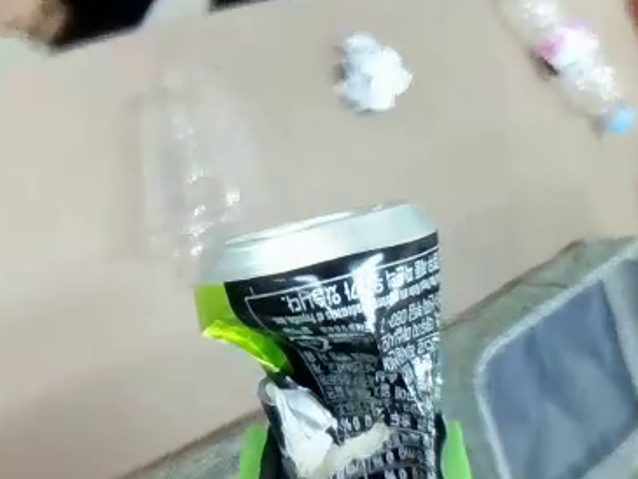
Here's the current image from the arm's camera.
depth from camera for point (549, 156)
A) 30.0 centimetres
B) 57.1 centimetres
B) 57.1 centimetres
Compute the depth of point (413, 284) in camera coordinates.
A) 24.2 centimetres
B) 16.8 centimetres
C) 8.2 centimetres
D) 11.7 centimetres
D) 11.7 centimetres
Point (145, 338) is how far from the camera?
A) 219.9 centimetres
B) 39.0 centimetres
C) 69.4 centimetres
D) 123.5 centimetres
B) 39.0 centimetres
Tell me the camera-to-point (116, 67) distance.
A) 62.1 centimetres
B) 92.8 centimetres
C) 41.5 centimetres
C) 41.5 centimetres
